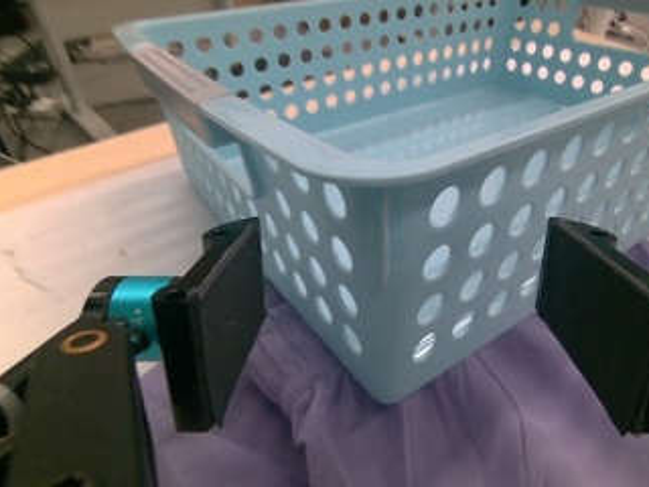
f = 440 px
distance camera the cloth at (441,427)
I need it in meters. 0.143m
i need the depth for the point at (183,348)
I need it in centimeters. 7.2cm
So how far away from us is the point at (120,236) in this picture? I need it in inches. 9.1in
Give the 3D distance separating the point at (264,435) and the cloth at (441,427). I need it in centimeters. 6.0cm
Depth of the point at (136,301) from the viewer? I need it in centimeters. 8.2cm
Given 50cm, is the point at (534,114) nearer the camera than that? Yes
